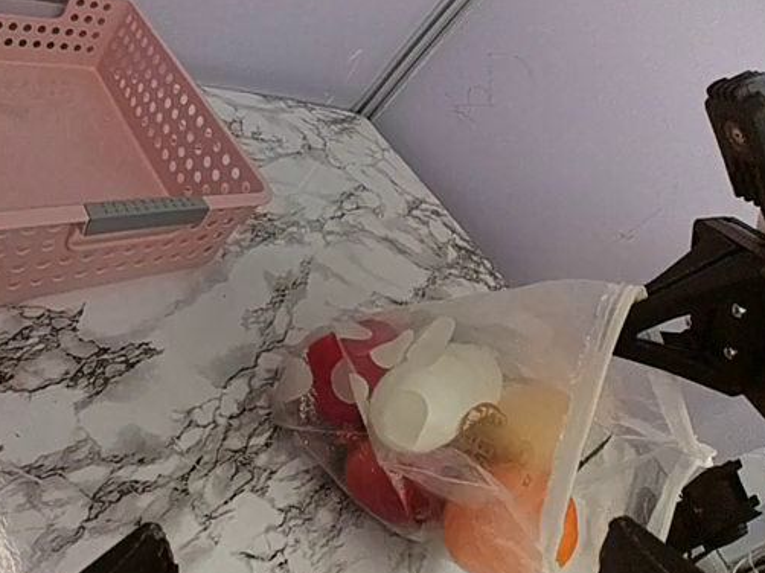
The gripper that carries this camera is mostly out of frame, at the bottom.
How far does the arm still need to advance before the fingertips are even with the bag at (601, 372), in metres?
Looks like 0.083 metres.
